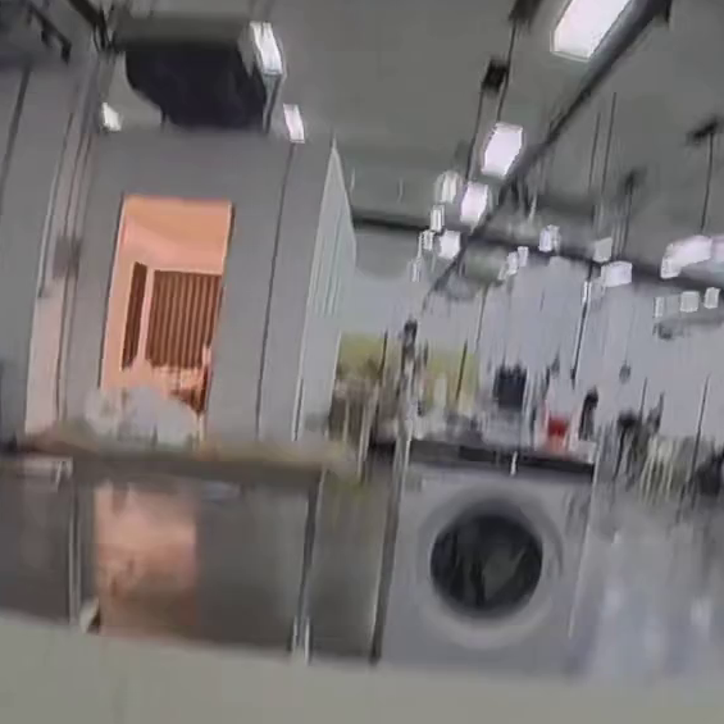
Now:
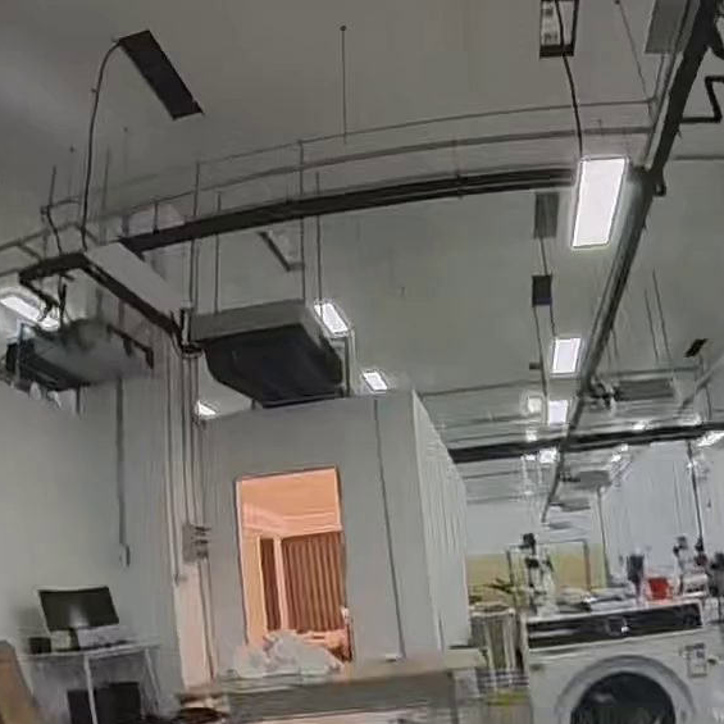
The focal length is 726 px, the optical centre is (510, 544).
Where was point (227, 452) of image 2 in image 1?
[122, 166]
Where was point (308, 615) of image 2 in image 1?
[166, 350]
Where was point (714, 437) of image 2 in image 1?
[618, 274]
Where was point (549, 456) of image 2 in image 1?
[449, 245]
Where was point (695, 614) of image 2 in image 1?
[587, 471]
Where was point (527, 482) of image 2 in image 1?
[419, 265]
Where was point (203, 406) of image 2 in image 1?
[109, 112]
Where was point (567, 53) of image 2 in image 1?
out of view
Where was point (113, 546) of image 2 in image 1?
out of view
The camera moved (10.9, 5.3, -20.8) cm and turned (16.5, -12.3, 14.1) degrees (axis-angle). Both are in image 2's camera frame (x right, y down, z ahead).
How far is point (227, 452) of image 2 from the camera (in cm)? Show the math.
Same point in image 1: (122, 166)
Lens distortion: too large to triangulate
Estimated depth ≈ 739.3 cm
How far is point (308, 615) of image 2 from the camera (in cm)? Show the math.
Same point in image 1: (166, 350)
Lens distortion: too large to triangulate
Estimated depth ≈ 756.8 cm
